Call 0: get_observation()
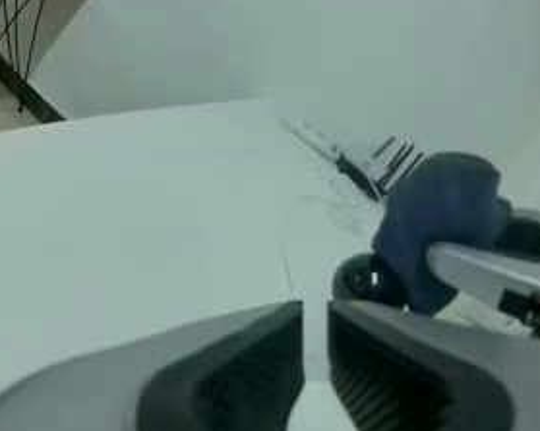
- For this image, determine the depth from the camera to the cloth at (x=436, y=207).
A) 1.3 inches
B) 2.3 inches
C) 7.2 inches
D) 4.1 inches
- C
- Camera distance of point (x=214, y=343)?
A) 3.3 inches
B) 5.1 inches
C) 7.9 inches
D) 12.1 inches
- A
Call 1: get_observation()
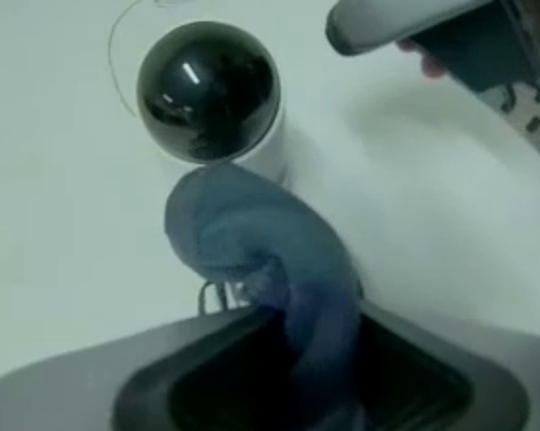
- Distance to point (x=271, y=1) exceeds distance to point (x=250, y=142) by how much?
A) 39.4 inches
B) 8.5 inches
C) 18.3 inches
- B
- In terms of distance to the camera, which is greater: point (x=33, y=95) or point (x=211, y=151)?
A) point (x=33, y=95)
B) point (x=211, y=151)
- A
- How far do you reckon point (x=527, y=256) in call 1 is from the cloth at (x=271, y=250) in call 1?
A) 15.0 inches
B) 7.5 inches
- B
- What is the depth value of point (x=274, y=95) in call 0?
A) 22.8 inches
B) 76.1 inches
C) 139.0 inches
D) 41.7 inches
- D
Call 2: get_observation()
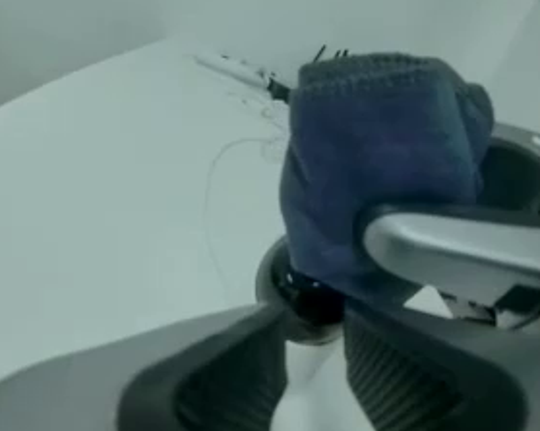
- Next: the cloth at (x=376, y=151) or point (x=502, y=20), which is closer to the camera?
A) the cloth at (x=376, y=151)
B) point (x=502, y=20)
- A
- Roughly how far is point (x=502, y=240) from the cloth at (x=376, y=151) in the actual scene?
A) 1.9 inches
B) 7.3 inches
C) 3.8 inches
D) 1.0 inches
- A
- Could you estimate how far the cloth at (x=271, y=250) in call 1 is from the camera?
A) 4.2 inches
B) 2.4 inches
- A
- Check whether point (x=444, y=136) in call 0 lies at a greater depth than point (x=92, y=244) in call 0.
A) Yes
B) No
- A
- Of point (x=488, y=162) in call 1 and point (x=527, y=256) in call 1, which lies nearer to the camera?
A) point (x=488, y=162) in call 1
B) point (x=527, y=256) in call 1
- B
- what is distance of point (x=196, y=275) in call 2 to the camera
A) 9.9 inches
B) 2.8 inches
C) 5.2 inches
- A
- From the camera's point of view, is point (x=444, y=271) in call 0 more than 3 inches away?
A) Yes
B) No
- A
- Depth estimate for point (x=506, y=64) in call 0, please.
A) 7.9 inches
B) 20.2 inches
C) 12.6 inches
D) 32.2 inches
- D
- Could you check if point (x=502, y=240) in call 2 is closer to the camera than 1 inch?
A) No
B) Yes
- A
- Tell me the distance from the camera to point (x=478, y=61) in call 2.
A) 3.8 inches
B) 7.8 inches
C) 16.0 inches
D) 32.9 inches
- D
